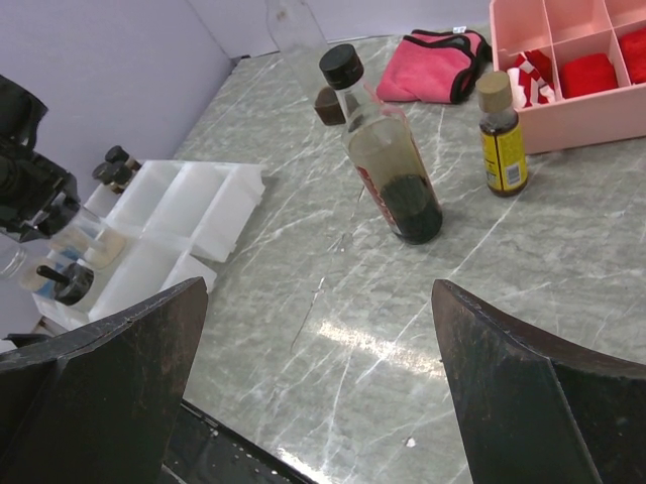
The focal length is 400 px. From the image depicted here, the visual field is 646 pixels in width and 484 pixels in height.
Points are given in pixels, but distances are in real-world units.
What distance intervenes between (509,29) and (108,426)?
64.8 cm

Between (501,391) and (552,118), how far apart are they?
41.6 cm

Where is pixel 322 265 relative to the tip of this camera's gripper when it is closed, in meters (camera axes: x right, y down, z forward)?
(-0.006, 0.015, 0.381)

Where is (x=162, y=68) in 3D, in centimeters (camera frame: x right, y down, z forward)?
(-37.3, -38.1, 87.0)

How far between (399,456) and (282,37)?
53.9 centimetres

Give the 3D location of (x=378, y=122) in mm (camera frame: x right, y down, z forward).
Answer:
(41, -104, 348)

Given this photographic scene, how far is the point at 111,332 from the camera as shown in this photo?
0.298 feet

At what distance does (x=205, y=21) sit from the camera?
3.056ft

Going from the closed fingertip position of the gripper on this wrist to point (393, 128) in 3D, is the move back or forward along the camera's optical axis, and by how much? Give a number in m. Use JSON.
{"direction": "forward", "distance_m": 0.204}

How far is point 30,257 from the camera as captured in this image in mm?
625

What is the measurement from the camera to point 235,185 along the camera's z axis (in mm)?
600

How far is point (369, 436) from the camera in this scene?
0.395m

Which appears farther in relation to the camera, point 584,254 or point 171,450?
point 171,450

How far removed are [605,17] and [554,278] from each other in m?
0.334

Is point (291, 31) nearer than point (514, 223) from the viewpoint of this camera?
No

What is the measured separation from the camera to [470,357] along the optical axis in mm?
107

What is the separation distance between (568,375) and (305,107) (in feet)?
2.411

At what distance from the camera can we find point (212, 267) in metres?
0.625

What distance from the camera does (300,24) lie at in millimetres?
544

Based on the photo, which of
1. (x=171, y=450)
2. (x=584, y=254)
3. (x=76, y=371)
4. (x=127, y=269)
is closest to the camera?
(x=76, y=371)

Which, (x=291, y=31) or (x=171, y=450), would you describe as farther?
(x=291, y=31)

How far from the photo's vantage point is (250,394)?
0.479m

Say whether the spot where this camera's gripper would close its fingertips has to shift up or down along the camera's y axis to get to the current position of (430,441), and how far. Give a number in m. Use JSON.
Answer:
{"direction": "down", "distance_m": 0.170}

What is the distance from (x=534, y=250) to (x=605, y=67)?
22.2 cm

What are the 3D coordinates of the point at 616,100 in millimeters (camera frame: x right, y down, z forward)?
(281, -138, 386)

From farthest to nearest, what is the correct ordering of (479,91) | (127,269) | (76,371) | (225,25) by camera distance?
1. (225,25)
2. (127,269)
3. (479,91)
4. (76,371)

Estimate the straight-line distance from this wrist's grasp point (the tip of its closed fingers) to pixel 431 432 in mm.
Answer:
295
